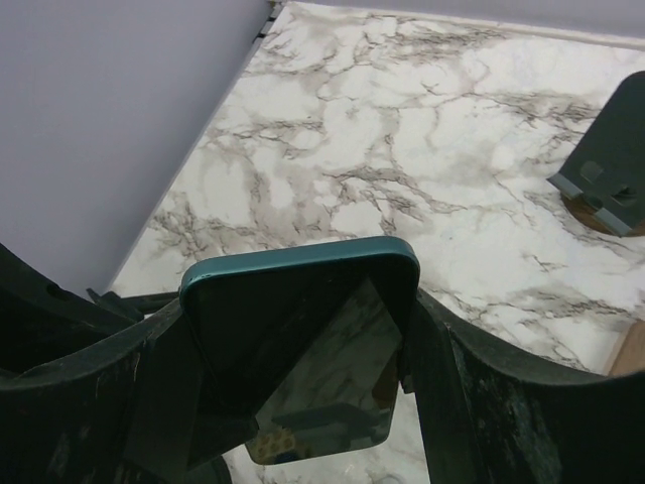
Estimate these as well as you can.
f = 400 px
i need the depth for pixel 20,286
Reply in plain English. About 13.1 cm from the camera.
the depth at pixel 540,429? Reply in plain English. Around 5.4 cm.
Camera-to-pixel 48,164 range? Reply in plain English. It's roughly 44.3 cm from the lens.
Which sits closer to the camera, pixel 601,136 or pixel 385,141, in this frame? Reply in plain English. Pixel 601,136 is nearer.
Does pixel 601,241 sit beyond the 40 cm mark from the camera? No
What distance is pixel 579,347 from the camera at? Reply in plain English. Close to 30.3 cm.
